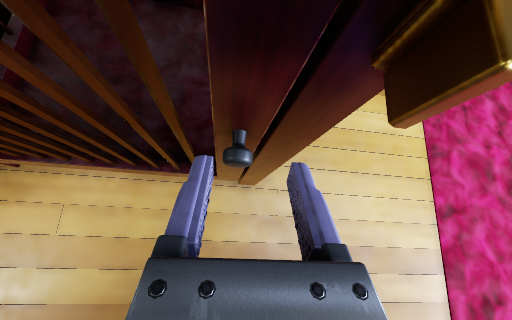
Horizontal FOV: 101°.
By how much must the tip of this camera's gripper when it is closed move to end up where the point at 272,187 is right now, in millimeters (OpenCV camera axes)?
(41, 58, 364)

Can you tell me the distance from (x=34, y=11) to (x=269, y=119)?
0.11 meters

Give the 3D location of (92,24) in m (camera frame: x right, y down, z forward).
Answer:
(-0.354, -0.293, 0.462)

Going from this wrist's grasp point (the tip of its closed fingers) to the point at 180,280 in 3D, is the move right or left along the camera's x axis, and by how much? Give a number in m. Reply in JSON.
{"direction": "left", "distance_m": 0.018}

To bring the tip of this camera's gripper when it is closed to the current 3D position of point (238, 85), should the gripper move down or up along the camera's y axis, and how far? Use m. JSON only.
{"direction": "up", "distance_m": 0.041}

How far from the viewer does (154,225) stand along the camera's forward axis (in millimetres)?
436

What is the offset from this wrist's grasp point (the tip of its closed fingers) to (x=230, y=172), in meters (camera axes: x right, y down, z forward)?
(-0.037, 0.014, 0.201)

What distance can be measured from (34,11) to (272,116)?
11.0 cm

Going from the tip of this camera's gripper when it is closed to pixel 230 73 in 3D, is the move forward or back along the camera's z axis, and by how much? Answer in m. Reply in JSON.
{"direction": "back", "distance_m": 0.036}

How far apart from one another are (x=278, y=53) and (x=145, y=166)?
0.34 meters

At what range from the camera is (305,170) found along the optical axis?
0.397 feet

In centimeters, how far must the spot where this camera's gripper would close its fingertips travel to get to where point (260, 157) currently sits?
11.0

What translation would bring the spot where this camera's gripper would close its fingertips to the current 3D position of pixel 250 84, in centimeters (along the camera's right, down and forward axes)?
(0.0, -4.1, -2.9)

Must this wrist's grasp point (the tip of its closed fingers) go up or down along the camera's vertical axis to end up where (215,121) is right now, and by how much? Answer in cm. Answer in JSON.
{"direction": "up", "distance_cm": 3.2}

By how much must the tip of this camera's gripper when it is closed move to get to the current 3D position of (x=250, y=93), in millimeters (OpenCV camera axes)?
(0, -40, -22)

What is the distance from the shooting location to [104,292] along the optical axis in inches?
15.61

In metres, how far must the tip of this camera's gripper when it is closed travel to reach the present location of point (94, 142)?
0.20

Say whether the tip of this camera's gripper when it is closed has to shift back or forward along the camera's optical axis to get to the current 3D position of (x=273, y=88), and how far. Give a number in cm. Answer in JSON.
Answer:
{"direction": "back", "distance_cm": 2.7}

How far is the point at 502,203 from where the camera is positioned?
0.58m

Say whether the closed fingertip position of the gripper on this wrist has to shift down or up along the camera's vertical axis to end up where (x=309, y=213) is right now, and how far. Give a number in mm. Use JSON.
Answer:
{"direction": "down", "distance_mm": 19}
